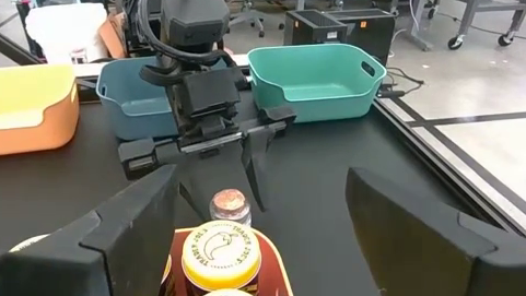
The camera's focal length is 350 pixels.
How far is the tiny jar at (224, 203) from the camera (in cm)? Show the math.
Physical size ≈ 3.7 cm
Opposite edges: (211, 201), (250, 208)
Size in the image = √((250 - 211)² + (208 - 201)²) = 40 px
Depth = focal length × physical size / size in the image = 350 × 3.7 / 40 = 32.4 cm
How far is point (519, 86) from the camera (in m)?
2.682
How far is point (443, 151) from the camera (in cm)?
196.9
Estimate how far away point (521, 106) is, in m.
2.412
